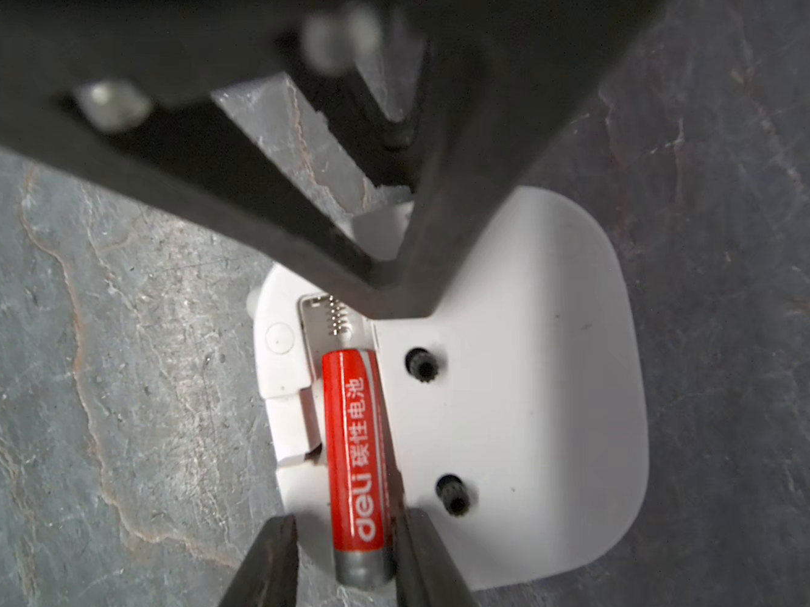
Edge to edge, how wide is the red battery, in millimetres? 14
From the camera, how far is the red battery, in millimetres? 97
